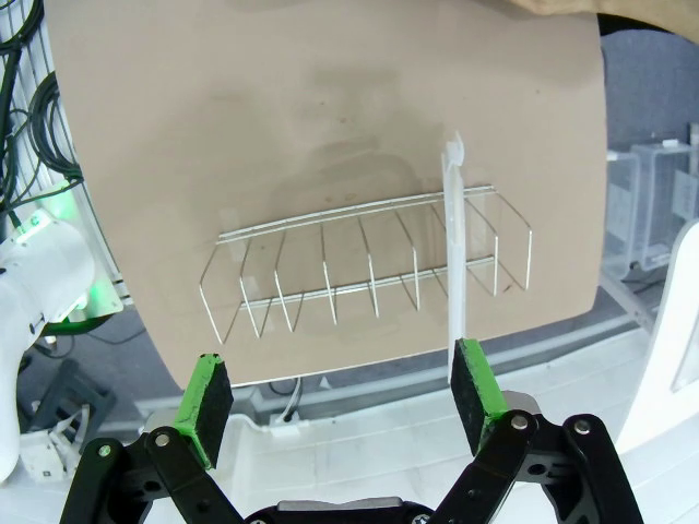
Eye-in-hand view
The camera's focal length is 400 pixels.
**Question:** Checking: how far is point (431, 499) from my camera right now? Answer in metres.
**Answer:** 1.327 m

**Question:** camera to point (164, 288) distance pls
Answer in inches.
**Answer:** 17.4 in

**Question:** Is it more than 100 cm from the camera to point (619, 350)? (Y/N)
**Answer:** Y

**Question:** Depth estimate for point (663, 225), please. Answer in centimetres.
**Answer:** 140.6 cm

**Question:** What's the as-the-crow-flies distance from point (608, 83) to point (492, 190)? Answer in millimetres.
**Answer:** 1229 mm

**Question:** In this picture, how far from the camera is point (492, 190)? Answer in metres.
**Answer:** 0.403 m

